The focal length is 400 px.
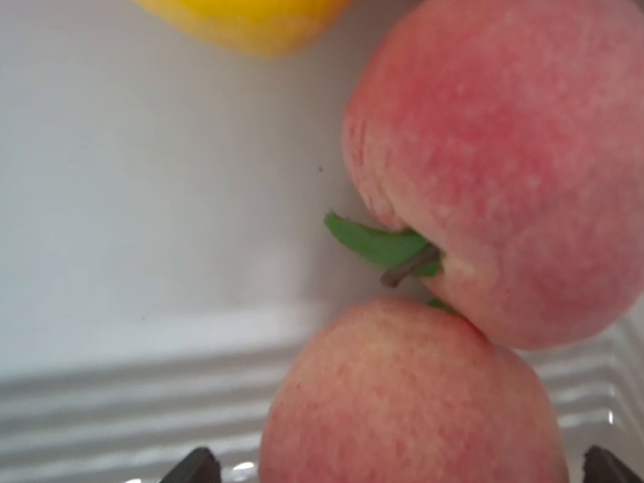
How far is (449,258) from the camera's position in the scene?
0.08 meters

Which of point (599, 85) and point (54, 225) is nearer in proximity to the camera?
point (599, 85)

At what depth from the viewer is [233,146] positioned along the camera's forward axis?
12.9cm

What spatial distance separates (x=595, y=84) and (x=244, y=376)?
12.7cm

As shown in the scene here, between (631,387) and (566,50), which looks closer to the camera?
(566,50)

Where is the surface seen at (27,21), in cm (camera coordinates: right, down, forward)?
(-7.9, -5.7, 12.8)

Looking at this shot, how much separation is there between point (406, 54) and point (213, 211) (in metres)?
0.08

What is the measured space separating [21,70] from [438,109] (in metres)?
0.12

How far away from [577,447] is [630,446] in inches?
0.72

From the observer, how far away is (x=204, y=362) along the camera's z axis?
0.14 meters

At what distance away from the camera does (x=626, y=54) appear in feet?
0.19

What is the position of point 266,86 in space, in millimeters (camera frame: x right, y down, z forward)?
(-15, -44, 126)

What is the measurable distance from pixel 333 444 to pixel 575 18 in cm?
8.4

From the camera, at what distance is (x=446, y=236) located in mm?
73

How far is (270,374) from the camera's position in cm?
14.1

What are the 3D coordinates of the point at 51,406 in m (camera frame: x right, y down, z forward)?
(-0.084, 0.049, 0.148)

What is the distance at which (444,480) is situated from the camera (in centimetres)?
7.2

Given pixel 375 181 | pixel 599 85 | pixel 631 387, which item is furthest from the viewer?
pixel 631 387

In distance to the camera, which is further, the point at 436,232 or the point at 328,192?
the point at 328,192

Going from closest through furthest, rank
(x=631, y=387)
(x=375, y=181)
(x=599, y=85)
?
(x=599, y=85), (x=375, y=181), (x=631, y=387)

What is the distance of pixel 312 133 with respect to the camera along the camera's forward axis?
0.13 metres

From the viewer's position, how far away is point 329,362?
0.09 m

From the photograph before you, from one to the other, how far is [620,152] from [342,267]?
3.48 inches
